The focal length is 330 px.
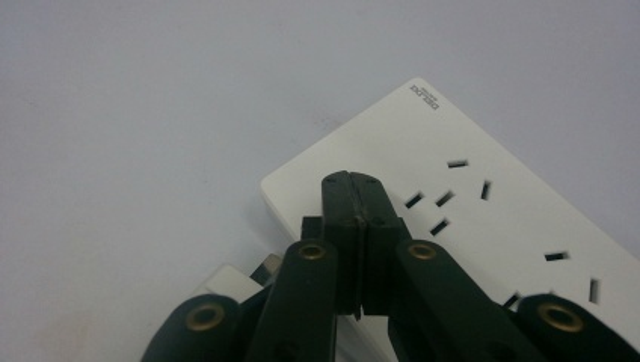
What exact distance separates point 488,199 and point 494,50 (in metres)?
0.110

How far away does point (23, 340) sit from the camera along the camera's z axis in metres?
0.126

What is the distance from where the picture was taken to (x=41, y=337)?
12.6 centimetres

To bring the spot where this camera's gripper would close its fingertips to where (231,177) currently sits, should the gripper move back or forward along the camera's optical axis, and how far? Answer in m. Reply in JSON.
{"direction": "forward", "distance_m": 0.041}

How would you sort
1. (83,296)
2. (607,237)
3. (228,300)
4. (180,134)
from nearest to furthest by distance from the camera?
1. (228,300)
2. (607,237)
3. (83,296)
4. (180,134)

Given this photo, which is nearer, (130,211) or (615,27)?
(130,211)

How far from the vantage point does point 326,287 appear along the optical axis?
0.060m

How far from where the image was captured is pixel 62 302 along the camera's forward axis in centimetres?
13.2

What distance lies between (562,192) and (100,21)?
0.276m

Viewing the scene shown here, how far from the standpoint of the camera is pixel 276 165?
156 millimetres

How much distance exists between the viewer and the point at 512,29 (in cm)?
18.8

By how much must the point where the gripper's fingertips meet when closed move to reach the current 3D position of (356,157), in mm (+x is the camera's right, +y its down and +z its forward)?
(6, -15, 15)

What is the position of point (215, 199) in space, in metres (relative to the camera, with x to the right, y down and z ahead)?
(-0.047, 0.009, 0.149)

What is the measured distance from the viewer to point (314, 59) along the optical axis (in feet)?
0.606

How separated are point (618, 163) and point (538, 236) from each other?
7.7cm

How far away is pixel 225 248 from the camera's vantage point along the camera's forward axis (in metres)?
0.139

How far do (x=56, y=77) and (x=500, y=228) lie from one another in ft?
0.782

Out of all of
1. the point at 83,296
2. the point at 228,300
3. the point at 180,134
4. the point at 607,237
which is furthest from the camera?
the point at 180,134

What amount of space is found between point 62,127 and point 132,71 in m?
0.047

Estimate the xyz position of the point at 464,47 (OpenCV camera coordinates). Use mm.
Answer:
(82, -75, 184)

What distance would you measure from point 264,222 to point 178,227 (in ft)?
0.125

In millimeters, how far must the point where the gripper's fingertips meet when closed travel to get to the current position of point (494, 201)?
53

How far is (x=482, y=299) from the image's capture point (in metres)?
0.056

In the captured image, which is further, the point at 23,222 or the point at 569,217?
the point at 23,222

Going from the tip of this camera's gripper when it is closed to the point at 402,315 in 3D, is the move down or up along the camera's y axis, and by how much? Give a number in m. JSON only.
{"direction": "down", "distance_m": 0.021}

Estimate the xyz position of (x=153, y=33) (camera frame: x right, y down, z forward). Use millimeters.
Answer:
(-102, -90, 200)

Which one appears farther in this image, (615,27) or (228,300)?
(615,27)
